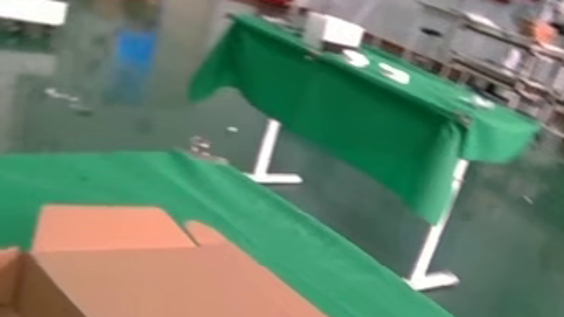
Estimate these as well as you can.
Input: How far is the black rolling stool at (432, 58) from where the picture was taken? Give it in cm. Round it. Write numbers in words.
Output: Five hundred seventy-one centimetres
